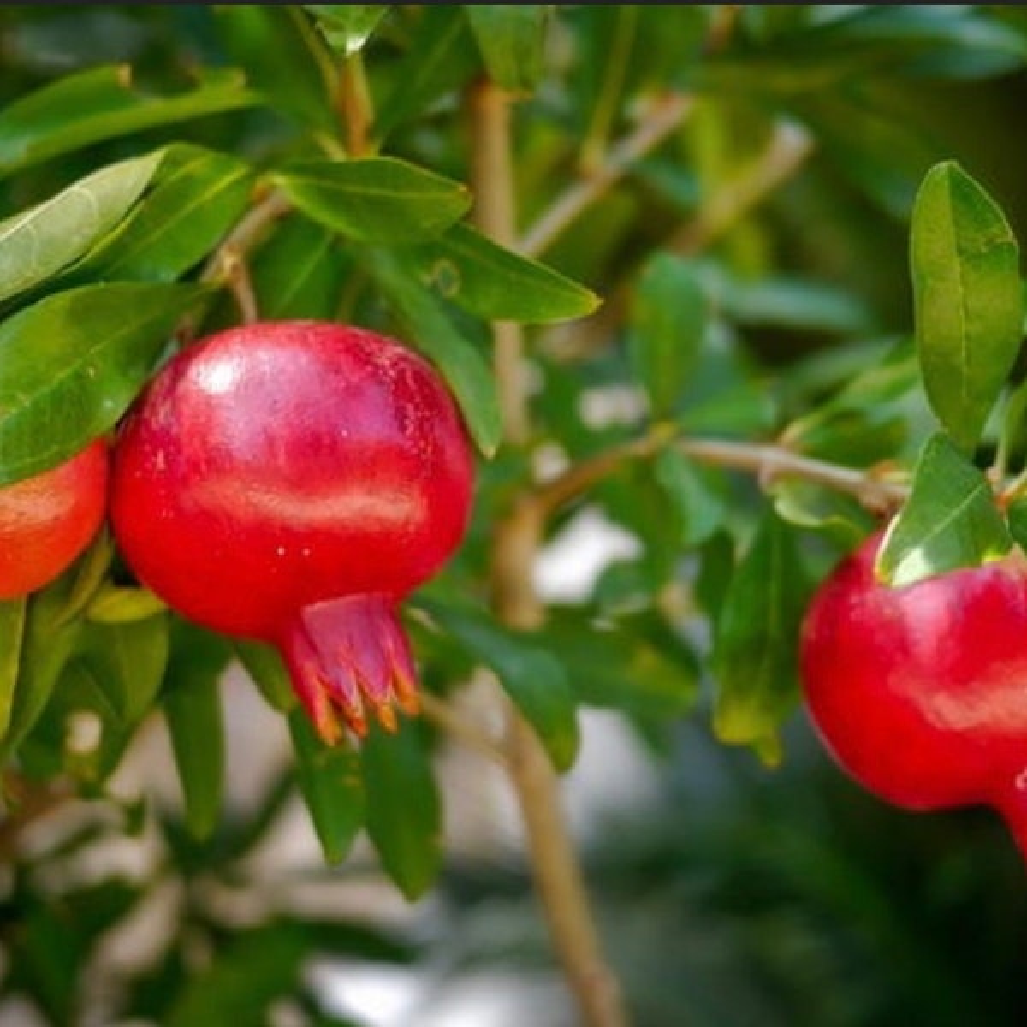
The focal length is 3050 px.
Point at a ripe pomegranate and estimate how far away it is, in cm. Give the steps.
Position in the image: (296, 502)
Edges: (225, 331), (392, 728)
Apparent size = √((392 − 225)² + (728 − 331)²) = 431 px
Actual size ≈ 8.9 cm
Depth = focal length × actual size / apparent size = 3050 × 8.9 / 431 = 63.0 cm
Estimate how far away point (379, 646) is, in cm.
64.2
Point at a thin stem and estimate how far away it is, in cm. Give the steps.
Position in the image: (721, 456)
Edges: (540, 486), (906, 486)
Apparent size = 906 − 540 = 366 px
Actual size ≈ 9.6 cm
Depth = focal length × actual size / apparent size = 3050 × 9.6 / 366 = 80.0 cm
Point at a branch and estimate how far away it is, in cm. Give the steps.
Position in the image: (606, 173)
Edges: (522, 252), (688, 96)
Apparent size = √((688 − 522)² + (252 − 96)²) = 228 px
Actual size ≈ 7.4 cm
Depth = focal length × actual size / apparent size = 3050 × 7.4 / 228 = 99.0 cm
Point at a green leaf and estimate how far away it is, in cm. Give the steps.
Position in the image: (962, 298)
Edges: (955, 165), (969, 449)
Apparent size = √((969 − 955)² + (449 − 165)²) = 284 px
Actual size ≈ 6.3 cm
Depth = focal length × actual size / apparent size = 3050 × 6.3 / 284 = 67.7 cm
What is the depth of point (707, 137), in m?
1.192
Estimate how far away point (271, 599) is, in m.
0.629
